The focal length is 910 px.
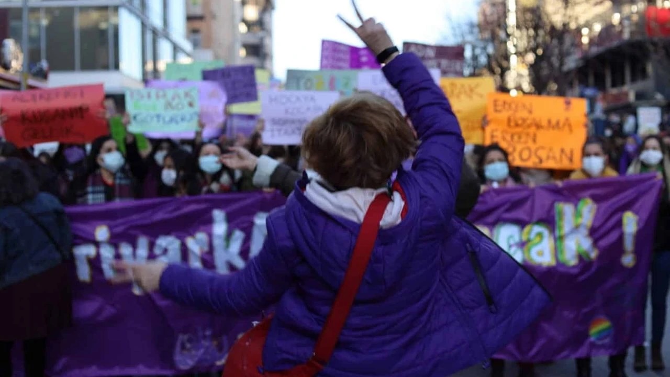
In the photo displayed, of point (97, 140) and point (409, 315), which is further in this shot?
point (97, 140)

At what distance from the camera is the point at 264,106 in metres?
9.59

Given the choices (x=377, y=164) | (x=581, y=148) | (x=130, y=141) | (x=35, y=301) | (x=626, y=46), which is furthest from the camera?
(x=626, y=46)

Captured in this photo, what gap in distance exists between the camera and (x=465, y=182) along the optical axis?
170 inches

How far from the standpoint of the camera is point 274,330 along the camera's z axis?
239 cm

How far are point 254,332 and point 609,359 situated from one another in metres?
4.18

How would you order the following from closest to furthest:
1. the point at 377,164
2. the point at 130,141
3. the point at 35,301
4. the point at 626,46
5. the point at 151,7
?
the point at 377,164 < the point at 35,301 < the point at 130,141 < the point at 151,7 < the point at 626,46

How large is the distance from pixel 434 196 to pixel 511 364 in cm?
486

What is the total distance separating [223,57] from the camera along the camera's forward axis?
2992 inches

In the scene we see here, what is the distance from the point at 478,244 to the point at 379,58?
0.59 metres

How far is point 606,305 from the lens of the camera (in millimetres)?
5844

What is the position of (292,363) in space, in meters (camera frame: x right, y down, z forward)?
(-0.11, 0.45, 2.31)

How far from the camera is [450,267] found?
2459 millimetres

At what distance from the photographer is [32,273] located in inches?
211

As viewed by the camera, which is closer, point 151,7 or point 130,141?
point 130,141

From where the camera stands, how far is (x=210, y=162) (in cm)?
765

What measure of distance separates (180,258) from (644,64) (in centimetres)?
4541

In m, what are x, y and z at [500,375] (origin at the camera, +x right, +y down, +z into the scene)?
(1.11, 1.25, 6.06)

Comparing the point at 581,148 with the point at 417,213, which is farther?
the point at 581,148

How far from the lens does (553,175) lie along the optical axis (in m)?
8.58

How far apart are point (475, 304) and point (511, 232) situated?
3577 millimetres

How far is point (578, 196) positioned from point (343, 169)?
3998mm

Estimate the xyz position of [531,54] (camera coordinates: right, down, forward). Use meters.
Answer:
(7.06, -4.82, 32.53)
